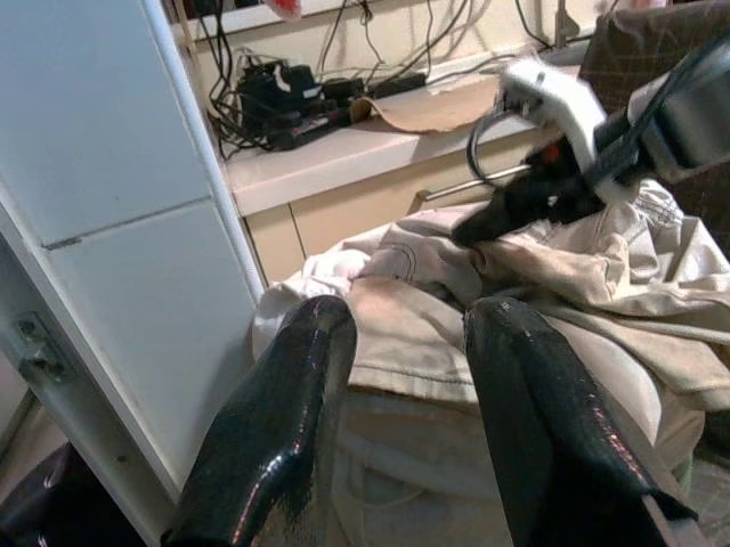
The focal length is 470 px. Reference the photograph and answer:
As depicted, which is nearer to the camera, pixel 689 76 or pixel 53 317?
pixel 689 76

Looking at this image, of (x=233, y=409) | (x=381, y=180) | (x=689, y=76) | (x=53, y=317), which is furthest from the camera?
(x=381, y=180)

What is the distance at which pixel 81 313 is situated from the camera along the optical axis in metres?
0.326

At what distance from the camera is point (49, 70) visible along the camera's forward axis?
258mm

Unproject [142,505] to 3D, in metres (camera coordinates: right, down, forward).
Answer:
(-0.203, 0.209, 0.414)

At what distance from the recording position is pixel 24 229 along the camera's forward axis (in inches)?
11.38

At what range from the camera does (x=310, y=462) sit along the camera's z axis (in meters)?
0.061

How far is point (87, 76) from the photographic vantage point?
26.6cm

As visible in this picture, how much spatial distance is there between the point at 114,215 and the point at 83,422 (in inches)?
6.81

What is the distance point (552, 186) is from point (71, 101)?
0.292m

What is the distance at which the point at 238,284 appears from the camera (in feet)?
1.187

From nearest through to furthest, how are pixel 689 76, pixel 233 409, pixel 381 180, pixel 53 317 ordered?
pixel 233 409 < pixel 689 76 < pixel 53 317 < pixel 381 180

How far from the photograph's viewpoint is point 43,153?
276 mm

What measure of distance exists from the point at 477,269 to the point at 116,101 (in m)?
0.267

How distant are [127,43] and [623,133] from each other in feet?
0.948

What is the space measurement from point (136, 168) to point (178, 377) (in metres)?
0.172

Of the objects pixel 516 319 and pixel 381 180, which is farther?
pixel 381 180

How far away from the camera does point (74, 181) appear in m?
0.289

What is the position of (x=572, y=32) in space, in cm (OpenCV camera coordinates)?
(47.1, -55.7, 107.1)

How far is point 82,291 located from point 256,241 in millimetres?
360

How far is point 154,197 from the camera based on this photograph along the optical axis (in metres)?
0.312

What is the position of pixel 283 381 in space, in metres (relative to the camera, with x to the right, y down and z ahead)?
(-0.012, 0.016, 0.067)

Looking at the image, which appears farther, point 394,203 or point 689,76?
point 394,203
